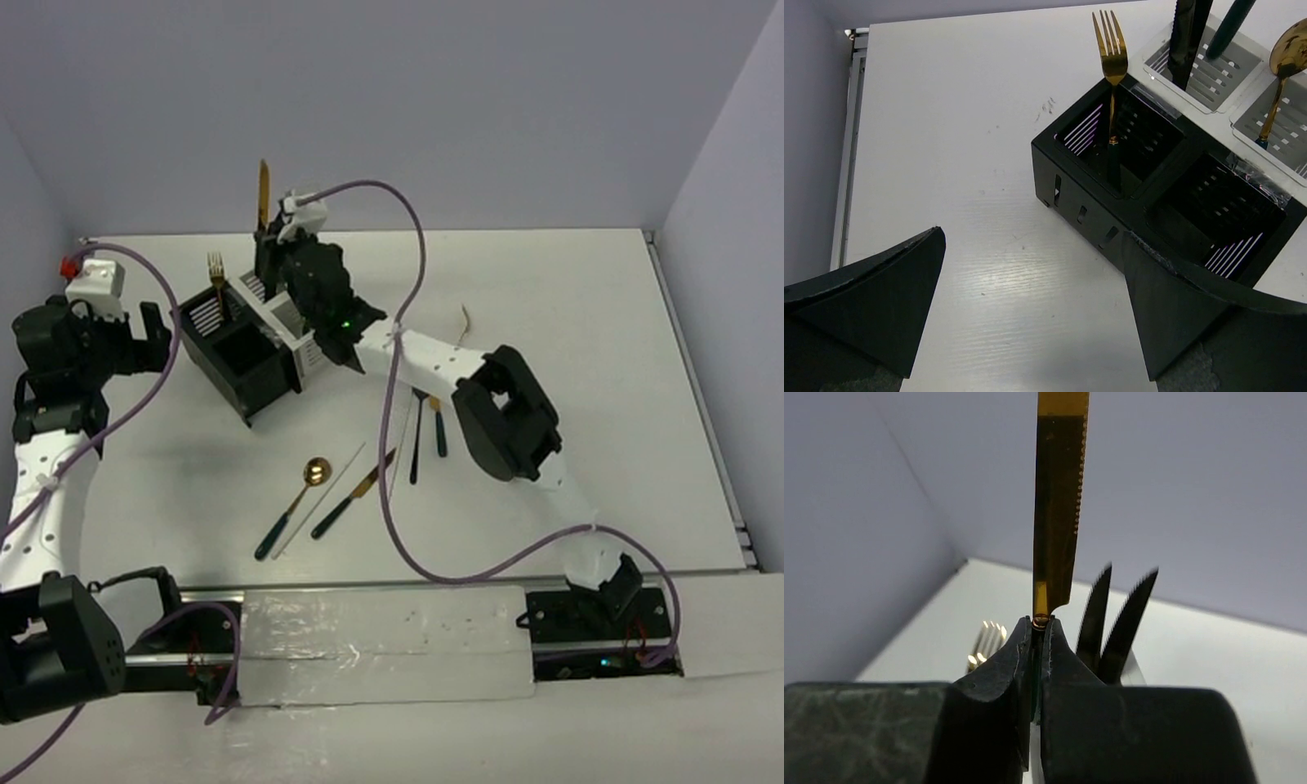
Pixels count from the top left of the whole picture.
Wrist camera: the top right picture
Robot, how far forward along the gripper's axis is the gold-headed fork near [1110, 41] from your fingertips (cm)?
17.9 cm

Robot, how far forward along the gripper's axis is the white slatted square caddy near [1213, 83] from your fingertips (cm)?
22.4 cm

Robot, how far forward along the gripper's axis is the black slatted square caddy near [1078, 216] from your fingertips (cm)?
9.9 cm

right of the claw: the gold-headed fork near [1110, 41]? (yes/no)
Yes

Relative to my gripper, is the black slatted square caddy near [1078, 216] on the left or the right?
Right

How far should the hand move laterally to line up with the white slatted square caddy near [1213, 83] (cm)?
17.9 cm right

